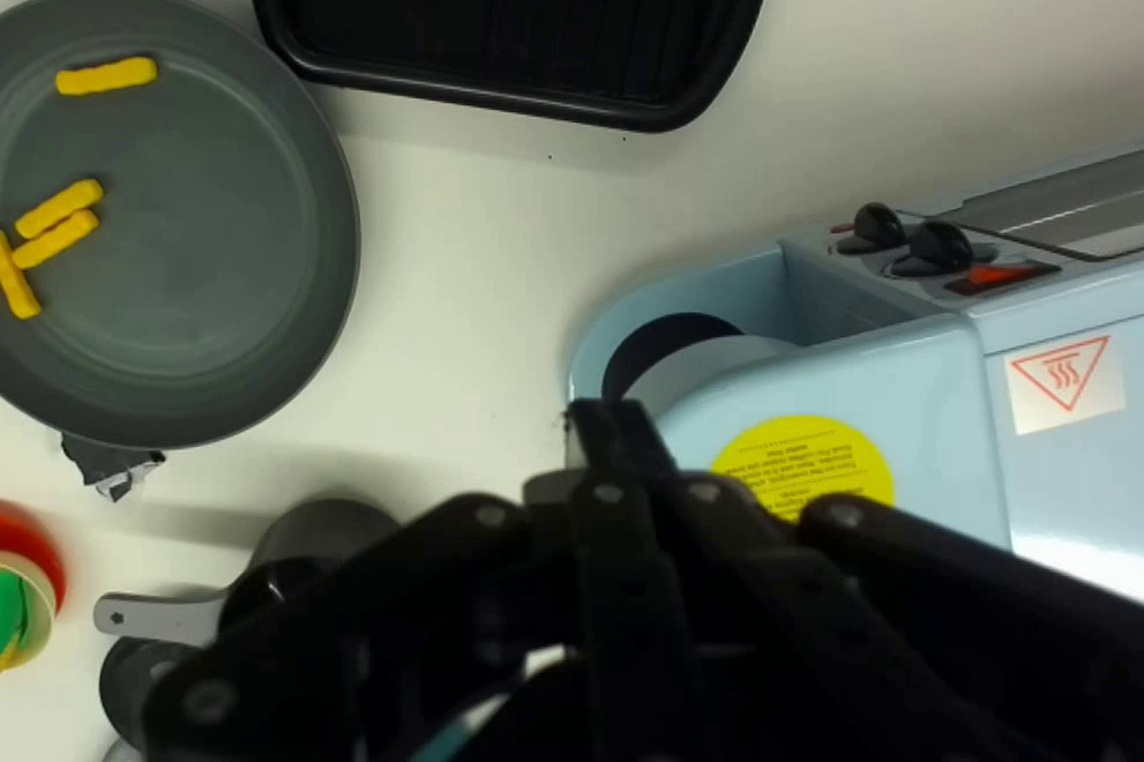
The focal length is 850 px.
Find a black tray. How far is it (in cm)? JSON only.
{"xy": [559, 24], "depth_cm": 44.5}
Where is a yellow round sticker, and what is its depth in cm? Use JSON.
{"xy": [799, 457], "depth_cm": 29.1}
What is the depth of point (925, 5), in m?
0.44
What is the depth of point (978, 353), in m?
0.28
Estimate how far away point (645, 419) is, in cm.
15.8
